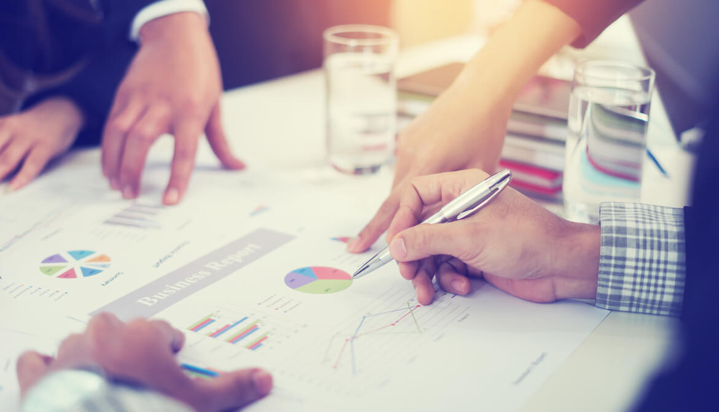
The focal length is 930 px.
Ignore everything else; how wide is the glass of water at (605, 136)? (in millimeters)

My estimate is 63 millimeters.

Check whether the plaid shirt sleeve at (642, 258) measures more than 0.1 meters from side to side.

no

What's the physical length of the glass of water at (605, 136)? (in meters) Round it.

Roughly 0.13 meters.

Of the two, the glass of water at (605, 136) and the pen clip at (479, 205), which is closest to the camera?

Should be the pen clip.

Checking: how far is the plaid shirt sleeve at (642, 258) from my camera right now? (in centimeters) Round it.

Roughly 62 centimeters.

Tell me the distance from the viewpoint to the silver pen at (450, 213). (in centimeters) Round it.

That's 63 centimeters.

